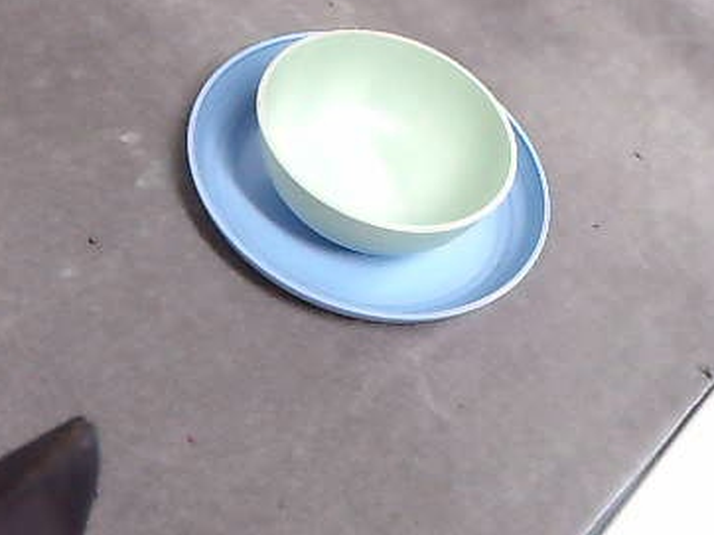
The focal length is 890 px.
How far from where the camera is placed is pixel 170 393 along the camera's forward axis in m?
0.402

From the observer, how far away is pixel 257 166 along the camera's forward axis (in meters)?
0.482

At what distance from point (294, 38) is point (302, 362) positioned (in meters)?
0.210

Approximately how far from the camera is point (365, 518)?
1.287 ft

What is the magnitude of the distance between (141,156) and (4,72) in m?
0.085

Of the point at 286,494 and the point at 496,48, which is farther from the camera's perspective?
the point at 496,48

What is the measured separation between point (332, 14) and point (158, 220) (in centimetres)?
20.9

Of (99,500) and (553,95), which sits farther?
(553,95)

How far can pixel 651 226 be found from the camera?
0.547m

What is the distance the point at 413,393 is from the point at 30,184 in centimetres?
20.9

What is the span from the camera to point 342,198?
1.602 ft

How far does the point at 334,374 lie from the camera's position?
1.405ft

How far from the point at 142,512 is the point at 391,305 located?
0.491ft

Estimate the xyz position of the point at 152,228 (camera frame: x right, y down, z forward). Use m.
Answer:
(-0.099, -0.020, 0.449)

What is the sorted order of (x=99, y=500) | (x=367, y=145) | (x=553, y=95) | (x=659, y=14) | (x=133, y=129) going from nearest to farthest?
(x=99, y=500)
(x=133, y=129)
(x=367, y=145)
(x=553, y=95)
(x=659, y=14)

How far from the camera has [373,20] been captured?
590 mm

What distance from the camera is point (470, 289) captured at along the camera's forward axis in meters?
0.459

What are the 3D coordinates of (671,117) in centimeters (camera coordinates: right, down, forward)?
(22.2, -10.6, 61.5)

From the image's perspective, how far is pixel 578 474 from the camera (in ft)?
1.416

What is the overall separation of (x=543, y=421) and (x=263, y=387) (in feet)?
0.459

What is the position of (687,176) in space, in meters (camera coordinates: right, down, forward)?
(0.221, -0.061, 0.582)

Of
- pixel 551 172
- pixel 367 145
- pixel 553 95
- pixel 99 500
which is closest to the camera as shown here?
pixel 99 500
